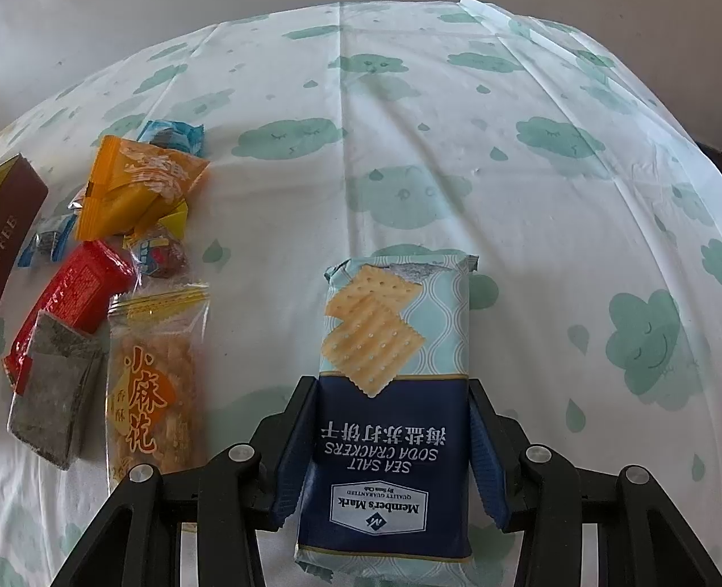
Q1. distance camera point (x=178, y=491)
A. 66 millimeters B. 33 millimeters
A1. A

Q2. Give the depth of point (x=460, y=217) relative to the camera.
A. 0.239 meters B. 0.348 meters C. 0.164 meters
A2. C

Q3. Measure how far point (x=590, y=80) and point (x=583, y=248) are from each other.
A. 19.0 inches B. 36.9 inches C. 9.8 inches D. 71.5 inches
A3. C

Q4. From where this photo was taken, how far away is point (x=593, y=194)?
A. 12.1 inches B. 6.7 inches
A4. B

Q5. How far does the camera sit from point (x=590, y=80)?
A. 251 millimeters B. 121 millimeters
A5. A

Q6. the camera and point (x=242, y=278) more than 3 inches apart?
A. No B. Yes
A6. B

